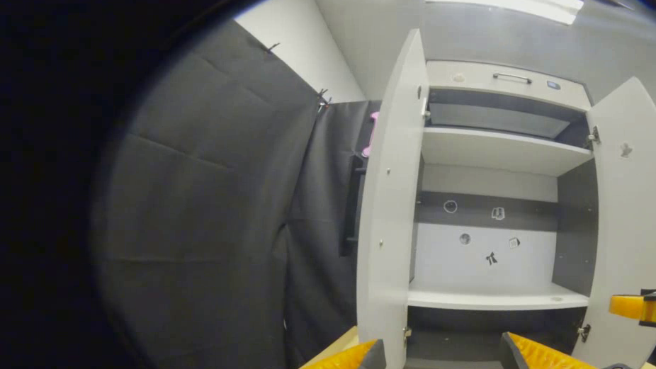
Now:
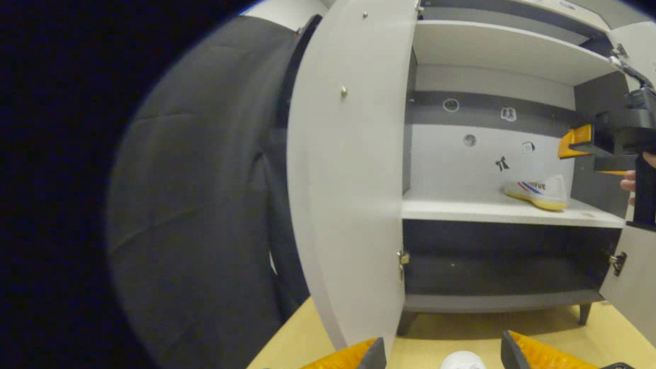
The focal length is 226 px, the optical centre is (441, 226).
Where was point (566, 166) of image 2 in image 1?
[547, 256]
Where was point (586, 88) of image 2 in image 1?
[567, 178]
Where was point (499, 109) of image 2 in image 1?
[490, 209]
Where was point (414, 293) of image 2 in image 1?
[414, 357]
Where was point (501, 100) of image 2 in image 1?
[493, 201]
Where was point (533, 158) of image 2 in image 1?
[518, 252]
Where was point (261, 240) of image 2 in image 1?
[279, 299]
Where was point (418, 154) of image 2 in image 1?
[422, 251]
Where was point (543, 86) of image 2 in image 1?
[528, 184]
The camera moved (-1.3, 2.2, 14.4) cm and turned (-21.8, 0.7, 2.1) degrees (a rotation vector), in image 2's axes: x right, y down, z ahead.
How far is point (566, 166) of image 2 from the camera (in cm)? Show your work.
In image 1: (547, 256)
Lens distortion: too large to triangulate
Depth ≈ 60.0 cm
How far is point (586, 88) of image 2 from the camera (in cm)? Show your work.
In image 1: (567, 178)
Lens distortion: too large to triangulate
Depth ≈ 45.0 cm
